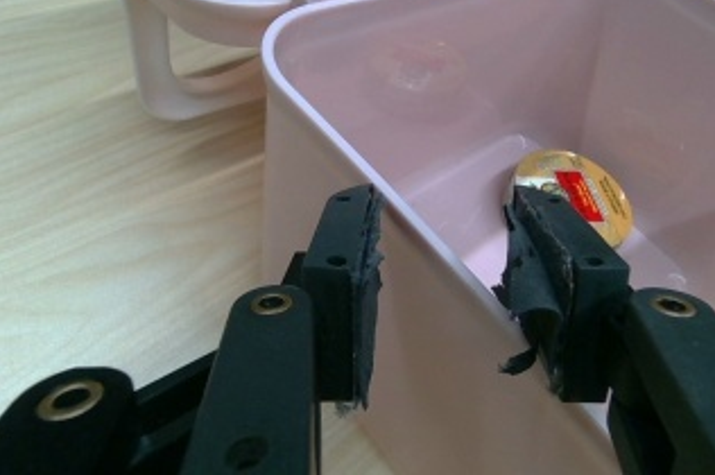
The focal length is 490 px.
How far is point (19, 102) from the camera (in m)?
0.25
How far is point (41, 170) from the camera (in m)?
0.23
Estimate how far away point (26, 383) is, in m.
0.18
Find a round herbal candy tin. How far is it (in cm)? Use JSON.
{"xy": [560, 173], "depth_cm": 27.9}
